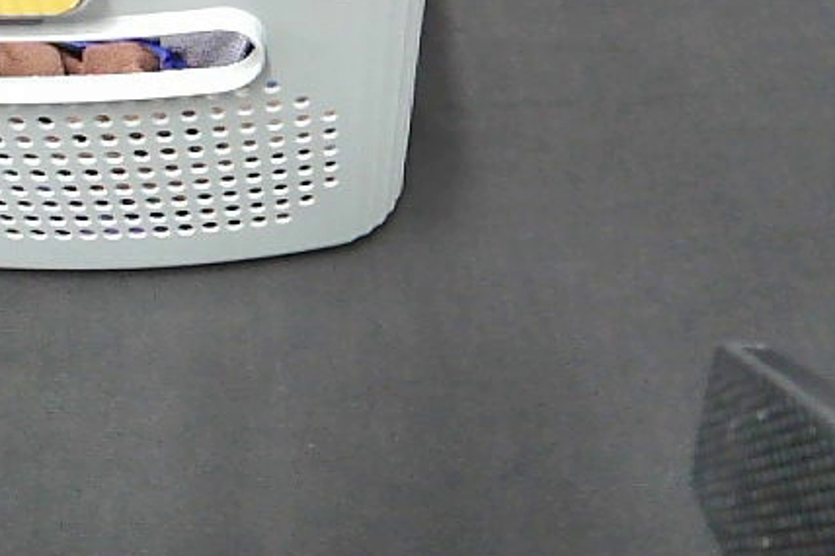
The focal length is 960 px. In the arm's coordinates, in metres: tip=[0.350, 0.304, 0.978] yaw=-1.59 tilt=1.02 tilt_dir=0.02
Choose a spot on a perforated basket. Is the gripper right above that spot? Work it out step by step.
Perforated basket: at (145, 160)
Going straight down, the gripper lands: below the image
Error right in the image ≈ -0.070 m
Error up in the image ≈ 0.174 m
Image right, in the arm's axes = (cos(yaw), sin(yaw)) = (cos(-1.59), sin(-1.59)) = (-0.019, -1.000)
Image up, in the arm's axes = (-sin(yaw), cos(yaw)) = (1.000, -0.019)
Move = error right · image right + error up · image up = -0.070 · (-0.019, -1.000) + 0.174 · (1.000, -0.019) = (0.175, 0.067) m
Goal = tip + move = (0.350, 0.304) + (0.175, 0.067) = (0.525, 0.371) m
Length of the move = √(0.175² + 0.067²) = 0.187 m
Lined up (within 0.02 m)? 0.187 ≥ 0.02, so no
